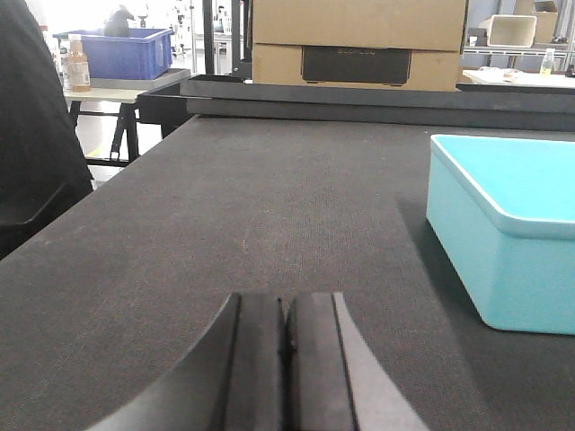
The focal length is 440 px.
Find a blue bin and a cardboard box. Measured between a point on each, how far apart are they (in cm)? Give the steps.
Blue bin: at (140, 56), depth ≈ 158.6 cm
Cardboard box: at (432, 71), depth ≈ 100.3 cm
Gap in the image plane ≈ 85.9 cm
Depth gap = 158.6 - 100.3 = 58.3 cm
Total distance = √(gap in the image plane² + depth gap²) = √(85.9² + 58.3²) = 103.8 cm
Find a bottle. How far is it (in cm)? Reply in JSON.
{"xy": [78, 71], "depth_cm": 150.9}
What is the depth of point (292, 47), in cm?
100.0
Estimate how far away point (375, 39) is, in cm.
98.6
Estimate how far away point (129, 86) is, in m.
1.591
